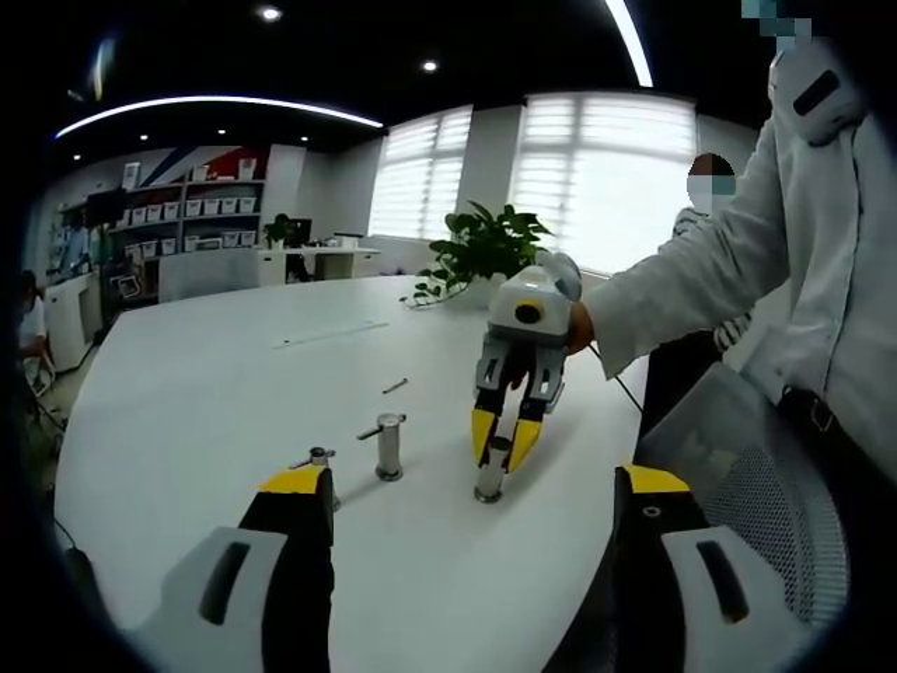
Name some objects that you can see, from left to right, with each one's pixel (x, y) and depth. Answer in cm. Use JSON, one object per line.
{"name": "white storage bin", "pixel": [247, 205], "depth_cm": 342.1}
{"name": "white desk", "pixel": [330, 262], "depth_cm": 332.9}
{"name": "white window blind", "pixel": [418, 177], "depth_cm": 336.2}
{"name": "green potted plant", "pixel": [484, 250], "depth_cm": 88.6}
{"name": "white window blind", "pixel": [606, 174], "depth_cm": 205.5}

